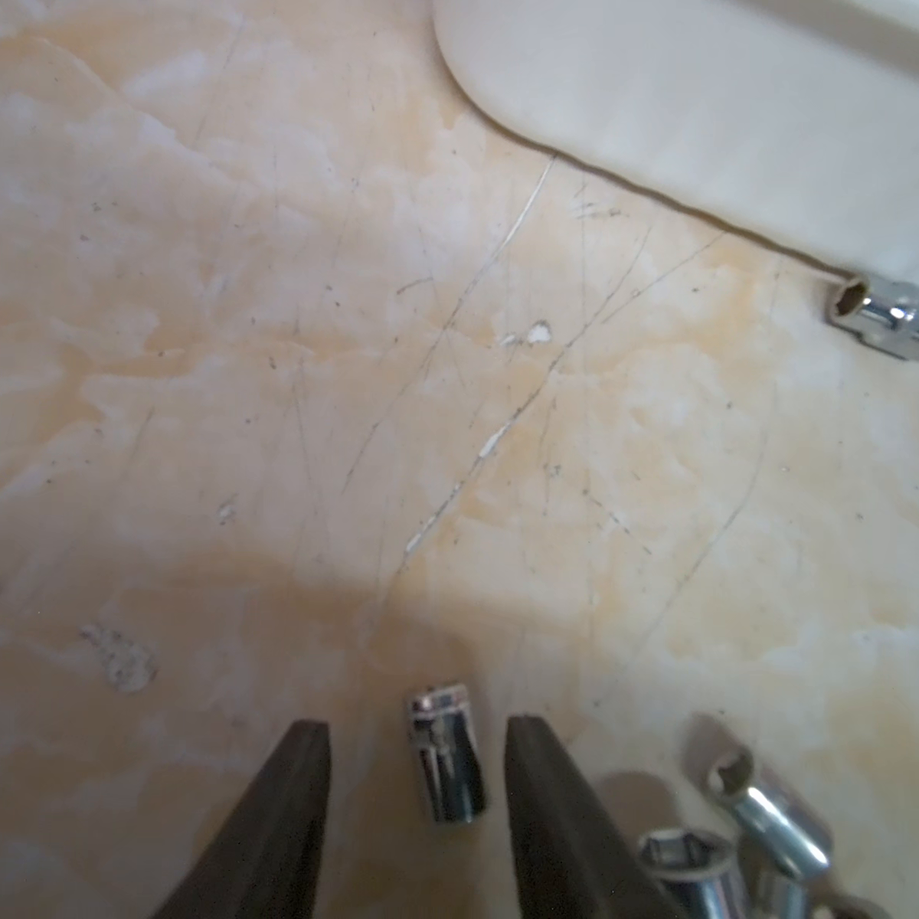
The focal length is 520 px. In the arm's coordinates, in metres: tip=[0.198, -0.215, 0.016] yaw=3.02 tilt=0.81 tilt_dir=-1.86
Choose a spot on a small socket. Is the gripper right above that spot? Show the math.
Small socket: at (446, 764)
Spot straight below the gripper: (409, 740)
Error right in the picture ≈ 0.006 m
Error up in the picture ≈ -0.003 m
Picture right, in the arm's axes = (cos(yaw), sin(yaw)) = (cos(3.02), sin(3.02)) = (-0.993, 0.121)
Picture up, in the arm's axes = (-sin(yaw), cos(yaw)) = (-0.121, -0.993)
Move = error right · picture right + error up · picture up = 0.006 · (-0.993, 0.121) + (-0.003) · (-0.121, -0.993) = (-0.006, 0.004) m
Goal = tip + move = (0.198, -0.215) + (-0.006, 0.004) = (0.192, -0.211) m
Length of the move = √((-0.006)² + 0.004²) = 0.007 m
Lined up (within 0.02 m)? 0.007 < 0.02, so yes
